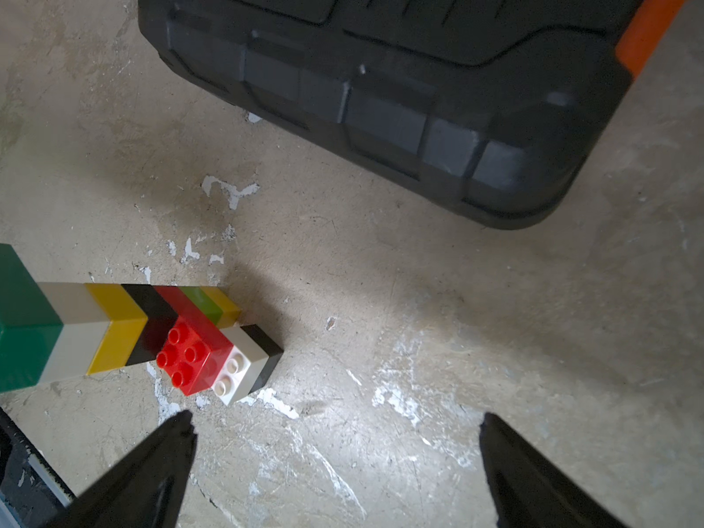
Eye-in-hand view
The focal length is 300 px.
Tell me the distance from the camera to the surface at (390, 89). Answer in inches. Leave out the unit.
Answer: 4.8
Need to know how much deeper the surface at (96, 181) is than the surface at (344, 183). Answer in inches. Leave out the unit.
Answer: 3.5
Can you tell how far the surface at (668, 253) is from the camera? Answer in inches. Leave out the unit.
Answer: 6.1
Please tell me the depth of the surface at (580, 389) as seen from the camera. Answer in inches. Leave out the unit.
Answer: 6.3
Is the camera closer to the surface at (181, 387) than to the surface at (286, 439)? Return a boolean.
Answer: True
